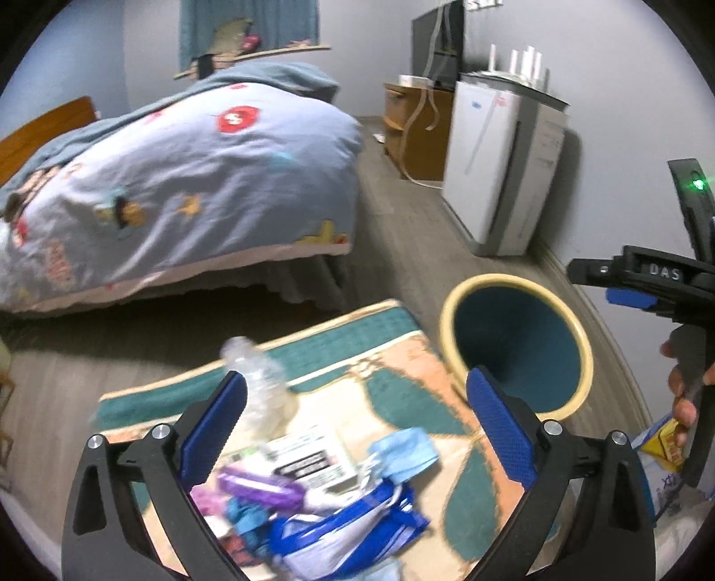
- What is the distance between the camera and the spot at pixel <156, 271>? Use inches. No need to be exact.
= 17
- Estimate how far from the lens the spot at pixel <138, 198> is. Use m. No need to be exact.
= 0.38
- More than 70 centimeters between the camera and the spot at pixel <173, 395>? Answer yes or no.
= No.
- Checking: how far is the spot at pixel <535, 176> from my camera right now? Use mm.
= 668
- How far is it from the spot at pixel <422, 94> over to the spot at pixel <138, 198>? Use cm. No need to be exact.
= 120
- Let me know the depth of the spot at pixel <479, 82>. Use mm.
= 626
